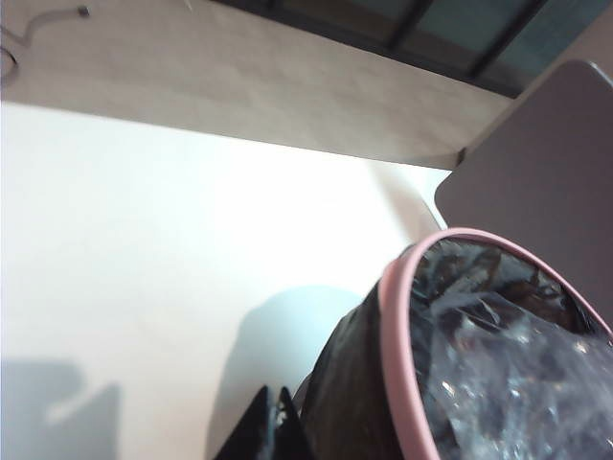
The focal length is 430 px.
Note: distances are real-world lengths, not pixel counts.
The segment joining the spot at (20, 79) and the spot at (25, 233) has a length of 4.4 feet.
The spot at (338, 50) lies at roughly 9.6 feet from the camera.
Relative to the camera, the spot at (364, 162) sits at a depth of 2.7 feet.
